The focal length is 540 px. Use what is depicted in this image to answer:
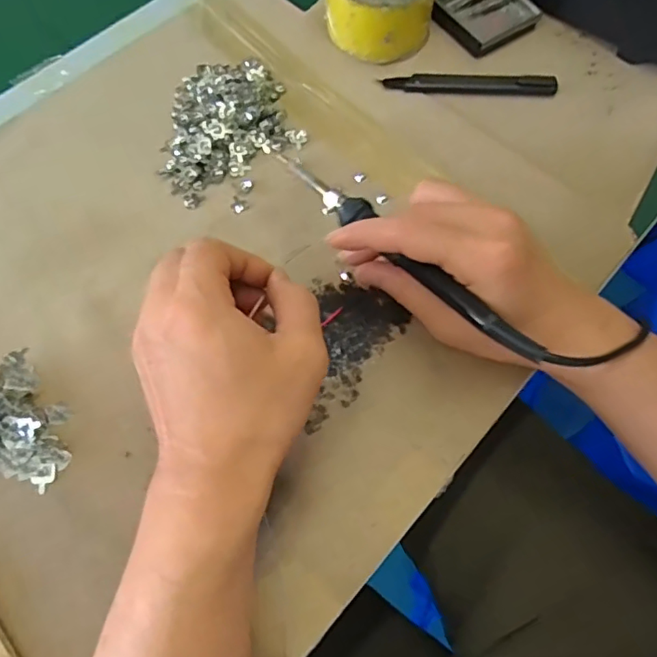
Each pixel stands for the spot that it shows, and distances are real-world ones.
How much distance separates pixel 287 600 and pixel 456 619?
21.2 cm

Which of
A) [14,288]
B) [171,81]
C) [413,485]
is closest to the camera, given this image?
[413,485]

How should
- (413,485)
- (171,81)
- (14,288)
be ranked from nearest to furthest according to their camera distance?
1. (413,485)
2. (14,288)
3. (171,81)

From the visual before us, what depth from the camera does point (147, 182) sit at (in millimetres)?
390

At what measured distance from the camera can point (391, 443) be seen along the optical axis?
1.070 ft

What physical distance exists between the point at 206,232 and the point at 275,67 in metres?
0.159

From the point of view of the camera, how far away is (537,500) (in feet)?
1.344

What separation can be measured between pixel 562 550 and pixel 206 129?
40.6 cm

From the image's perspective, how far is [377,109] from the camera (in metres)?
0.418

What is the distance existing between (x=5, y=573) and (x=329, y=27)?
44.0 centimetres

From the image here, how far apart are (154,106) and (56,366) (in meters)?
0.208

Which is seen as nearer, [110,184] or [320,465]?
[320,465]

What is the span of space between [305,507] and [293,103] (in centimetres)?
29.9

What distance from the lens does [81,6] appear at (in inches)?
43.90

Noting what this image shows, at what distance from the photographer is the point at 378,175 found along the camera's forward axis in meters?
0.401

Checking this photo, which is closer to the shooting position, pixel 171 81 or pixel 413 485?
pixel 413 485

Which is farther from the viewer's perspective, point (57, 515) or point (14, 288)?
point (14, 288)

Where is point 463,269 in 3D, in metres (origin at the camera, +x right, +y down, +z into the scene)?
(0.072, -0.032, 0.287)

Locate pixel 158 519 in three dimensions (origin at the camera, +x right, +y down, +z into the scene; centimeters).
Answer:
(-7.5, 8.5, 24.2)

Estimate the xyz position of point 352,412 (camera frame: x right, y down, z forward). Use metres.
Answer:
(0.015, 0.052, 0.332)

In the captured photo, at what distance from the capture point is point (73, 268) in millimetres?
368

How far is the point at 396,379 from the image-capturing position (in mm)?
341

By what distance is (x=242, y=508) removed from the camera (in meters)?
0.238
